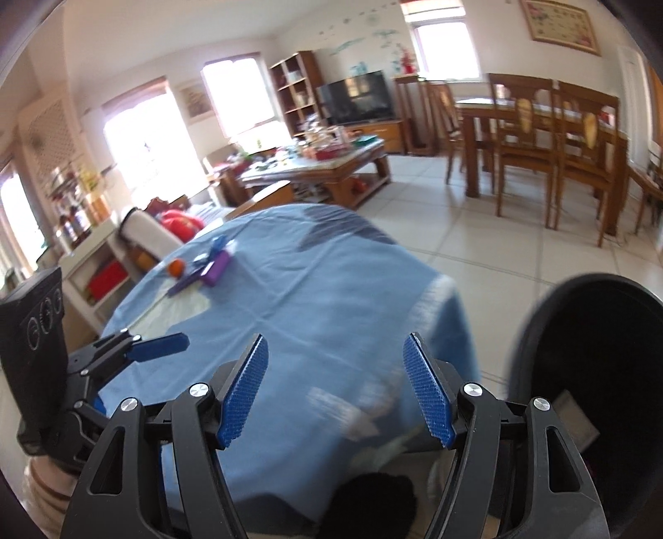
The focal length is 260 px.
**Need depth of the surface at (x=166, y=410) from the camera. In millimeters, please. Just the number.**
64

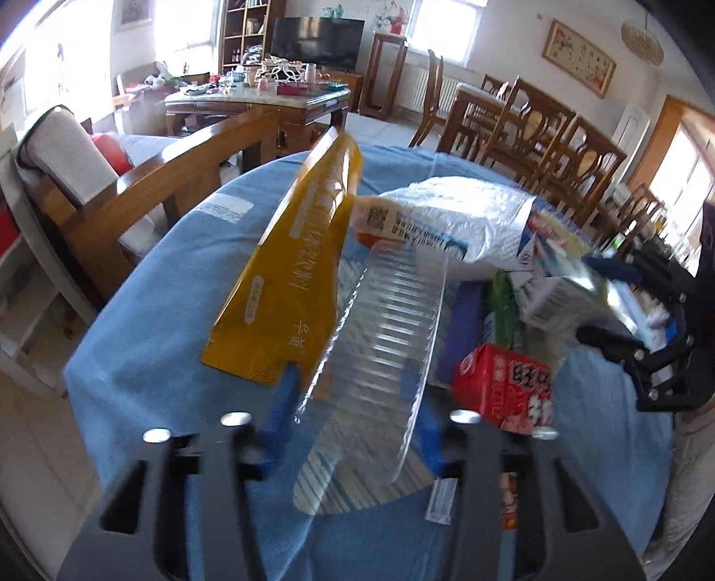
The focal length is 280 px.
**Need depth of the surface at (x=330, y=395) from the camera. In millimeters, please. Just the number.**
117

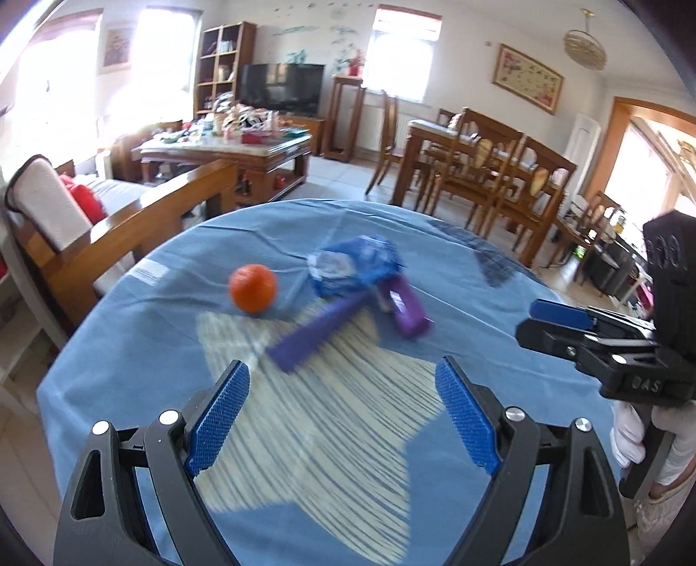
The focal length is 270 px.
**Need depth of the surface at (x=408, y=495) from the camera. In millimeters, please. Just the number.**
121

